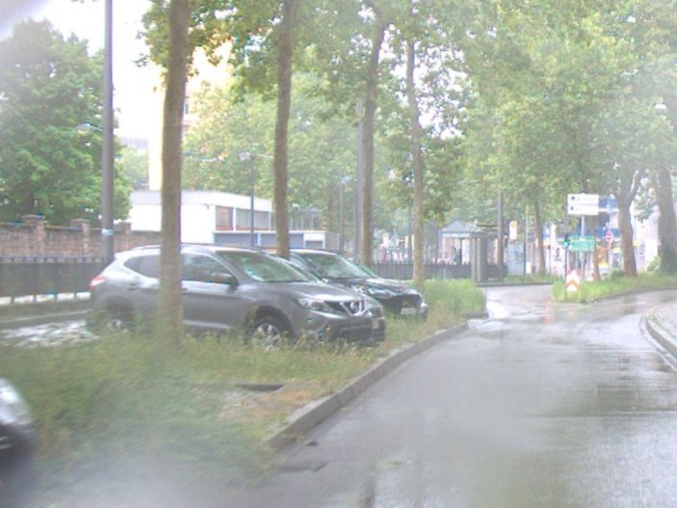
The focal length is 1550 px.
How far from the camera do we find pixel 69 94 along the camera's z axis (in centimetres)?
7674

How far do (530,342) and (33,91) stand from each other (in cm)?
2715

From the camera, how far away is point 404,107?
47.1m

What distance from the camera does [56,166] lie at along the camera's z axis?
76330 millimetres

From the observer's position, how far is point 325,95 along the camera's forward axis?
3887 cm

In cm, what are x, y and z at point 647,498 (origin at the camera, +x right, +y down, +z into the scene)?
(205, 156, 1023)

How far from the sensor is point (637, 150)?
70.3 meters

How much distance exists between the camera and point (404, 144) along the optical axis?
47392 mm

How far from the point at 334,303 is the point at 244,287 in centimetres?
126

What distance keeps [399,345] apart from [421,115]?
23297 mm

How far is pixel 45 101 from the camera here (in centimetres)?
7708

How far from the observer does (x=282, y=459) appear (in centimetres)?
1317

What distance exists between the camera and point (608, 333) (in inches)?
2667

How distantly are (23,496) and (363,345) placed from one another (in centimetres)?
1260

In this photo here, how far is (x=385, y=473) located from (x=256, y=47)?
67.5ft

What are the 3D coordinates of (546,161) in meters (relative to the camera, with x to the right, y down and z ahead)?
(9.60, -4.11, 71.97)

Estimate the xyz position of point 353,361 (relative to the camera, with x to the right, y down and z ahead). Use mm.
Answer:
(194, 1278, 19596)
